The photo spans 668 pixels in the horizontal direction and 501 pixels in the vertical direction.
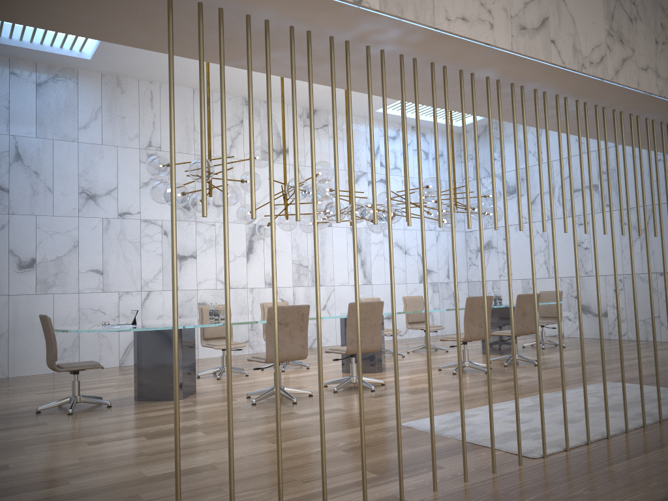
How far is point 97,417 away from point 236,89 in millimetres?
7111

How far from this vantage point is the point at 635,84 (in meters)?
4.18

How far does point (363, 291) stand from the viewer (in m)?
12.6

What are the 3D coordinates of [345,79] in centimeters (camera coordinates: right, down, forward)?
(7, -112, 380)

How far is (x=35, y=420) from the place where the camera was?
5508 millimetres

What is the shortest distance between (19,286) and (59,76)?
3.49 metres

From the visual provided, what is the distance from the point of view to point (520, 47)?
11.4 ft

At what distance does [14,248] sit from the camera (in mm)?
8960

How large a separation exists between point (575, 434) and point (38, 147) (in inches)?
344

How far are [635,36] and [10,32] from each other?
329 inches

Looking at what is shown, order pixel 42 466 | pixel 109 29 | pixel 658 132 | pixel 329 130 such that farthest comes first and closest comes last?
pixel 329 130 → pixel 658 132 → pixel 42 466 → pixel 109 29

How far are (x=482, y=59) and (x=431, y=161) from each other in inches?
419

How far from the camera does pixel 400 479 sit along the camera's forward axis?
305cm

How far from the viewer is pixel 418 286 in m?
13.5

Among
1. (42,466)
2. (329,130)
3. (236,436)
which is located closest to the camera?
(42,466)

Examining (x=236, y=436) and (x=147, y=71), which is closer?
(x=236, y=436)

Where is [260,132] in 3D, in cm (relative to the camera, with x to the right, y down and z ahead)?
(-146, -235, 1153)

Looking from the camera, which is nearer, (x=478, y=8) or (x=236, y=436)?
(x=478, y=8)

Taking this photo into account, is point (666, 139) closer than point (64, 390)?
Yes

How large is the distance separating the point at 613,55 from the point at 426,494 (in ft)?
10.5

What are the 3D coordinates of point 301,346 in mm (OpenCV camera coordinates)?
(-340, 1005, 6084)

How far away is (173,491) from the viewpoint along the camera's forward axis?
3336 mm

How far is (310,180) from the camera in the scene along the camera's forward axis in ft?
39.6
